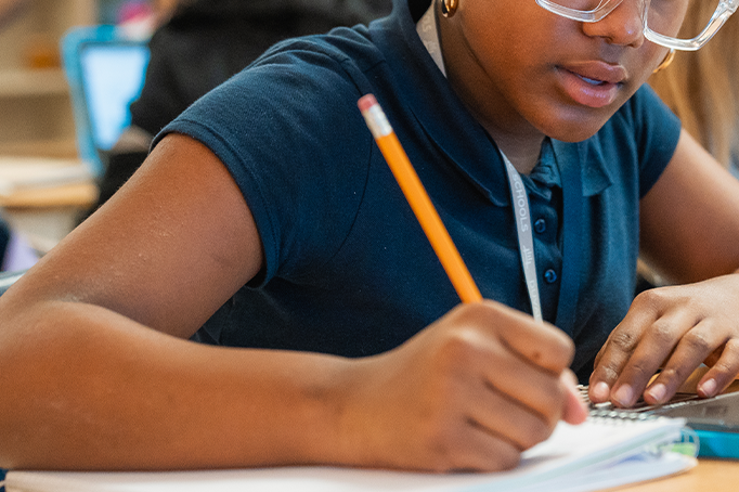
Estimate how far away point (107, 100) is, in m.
3.514
